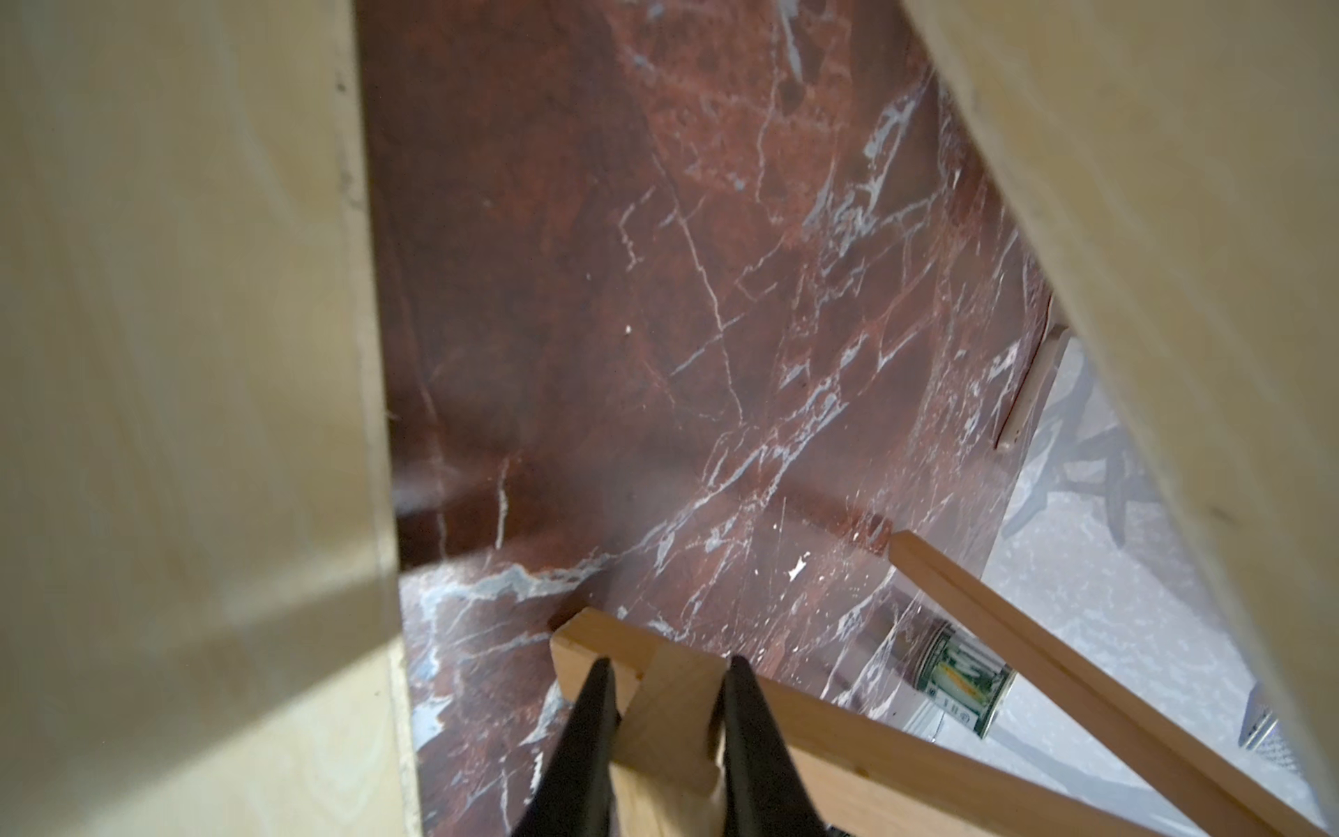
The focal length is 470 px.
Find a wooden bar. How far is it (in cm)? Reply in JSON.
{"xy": [1215, 794], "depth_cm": 15.2}
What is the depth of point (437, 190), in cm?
7.6
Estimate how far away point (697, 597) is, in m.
0.164
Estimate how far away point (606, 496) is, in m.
0.121
